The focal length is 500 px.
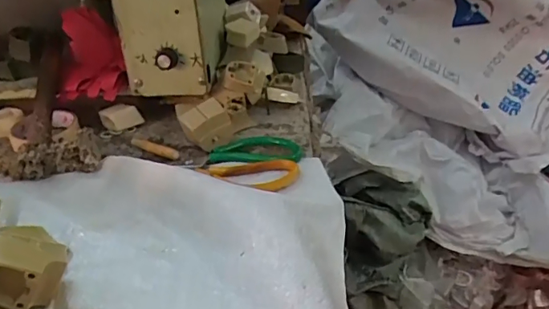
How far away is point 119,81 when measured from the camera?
0.622 m

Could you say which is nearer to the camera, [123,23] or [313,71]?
[123,23]

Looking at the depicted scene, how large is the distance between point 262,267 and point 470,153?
0.916 m

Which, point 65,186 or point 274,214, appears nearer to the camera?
point 274,214

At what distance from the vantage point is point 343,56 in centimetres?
114.8

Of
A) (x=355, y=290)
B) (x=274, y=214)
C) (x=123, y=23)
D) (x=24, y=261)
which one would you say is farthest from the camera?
(x=355, y=290)

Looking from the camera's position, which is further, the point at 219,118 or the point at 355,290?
the point at 355,290

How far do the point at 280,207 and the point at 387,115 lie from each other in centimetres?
72.5

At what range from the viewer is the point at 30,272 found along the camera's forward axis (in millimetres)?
295

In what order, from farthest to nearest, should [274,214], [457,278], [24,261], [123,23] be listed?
[457,278] > [123,23] > [274,214] > [24,261]

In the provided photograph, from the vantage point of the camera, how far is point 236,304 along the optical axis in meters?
0.366

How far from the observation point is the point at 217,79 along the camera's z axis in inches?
25.88

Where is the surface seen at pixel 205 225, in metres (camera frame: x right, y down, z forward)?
(-0.060, 0.062, 0.434)

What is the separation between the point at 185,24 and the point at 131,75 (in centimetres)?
10.1

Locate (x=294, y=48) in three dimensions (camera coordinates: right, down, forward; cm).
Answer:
(3.9, -20.2, 95.2)

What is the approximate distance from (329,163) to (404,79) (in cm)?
31.7

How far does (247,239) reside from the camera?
40.4 cm

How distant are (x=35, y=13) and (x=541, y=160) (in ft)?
3.506

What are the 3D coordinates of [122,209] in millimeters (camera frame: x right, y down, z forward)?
(-147, 53, 474)

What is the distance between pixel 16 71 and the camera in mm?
681

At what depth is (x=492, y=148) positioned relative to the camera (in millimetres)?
1142

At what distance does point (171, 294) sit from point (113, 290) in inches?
1.90

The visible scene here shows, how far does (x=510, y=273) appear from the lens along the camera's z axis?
1.098 m
